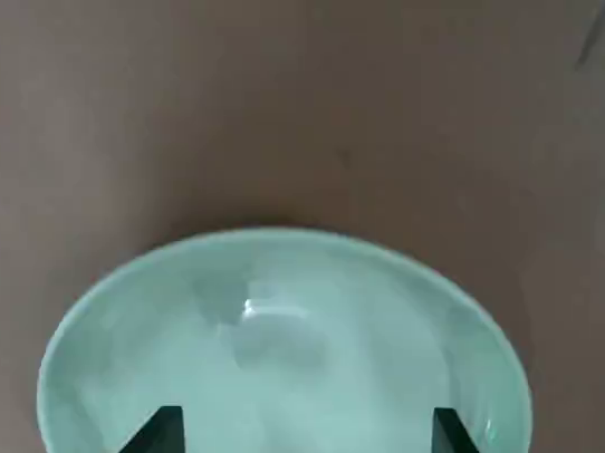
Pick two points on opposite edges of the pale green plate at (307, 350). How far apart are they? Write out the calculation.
Real size ≈ 18.1 cm
Edge pixels: (39, 382), (526, 382)
Size in pixels = 526 − 39 = 487 px
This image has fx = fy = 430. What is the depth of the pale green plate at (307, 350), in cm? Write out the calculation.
Depth = focal length × real size ÷ size in pixels = 430 × 18.1 ÷ 487 = 16.0 cm
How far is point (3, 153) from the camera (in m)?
0.146
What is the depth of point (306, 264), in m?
0.155
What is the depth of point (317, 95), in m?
0.139
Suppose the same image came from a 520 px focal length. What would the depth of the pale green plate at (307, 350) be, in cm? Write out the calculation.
Depth = focal length × real size ÷ size in pixels = 520 × 18.1 ÷ 487 = 19.3 cm
